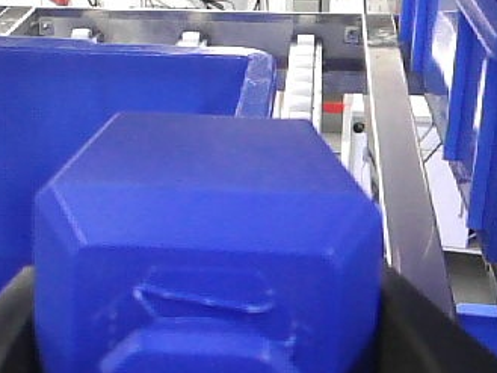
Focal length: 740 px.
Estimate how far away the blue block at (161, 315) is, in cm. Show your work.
True span ~ 4.3 cm
Edge pixels: (35, 315), (376, 315)
Span in the image = 376 - 35 = 341 px
Distance from the camera = focal length * true span / span in the image = 740 * 4.3 / 341 = 9.3 cm
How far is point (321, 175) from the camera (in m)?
0.10
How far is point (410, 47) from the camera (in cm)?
88.8
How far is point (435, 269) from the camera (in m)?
0.49
